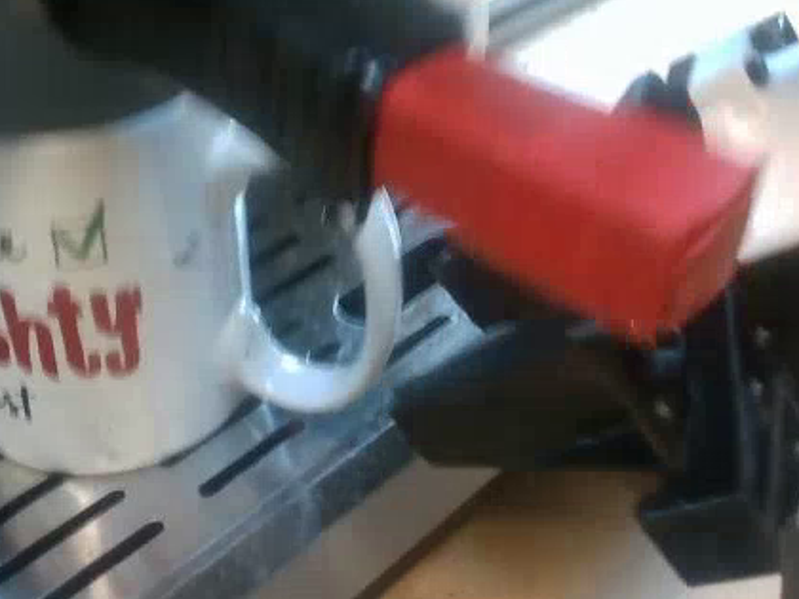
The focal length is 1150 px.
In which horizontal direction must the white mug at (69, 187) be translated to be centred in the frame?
Right.

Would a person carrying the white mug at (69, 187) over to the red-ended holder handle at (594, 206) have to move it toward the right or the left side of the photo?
Right.

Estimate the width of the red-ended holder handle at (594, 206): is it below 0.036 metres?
Yes.

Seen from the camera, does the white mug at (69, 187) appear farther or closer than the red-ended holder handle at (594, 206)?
Farther.

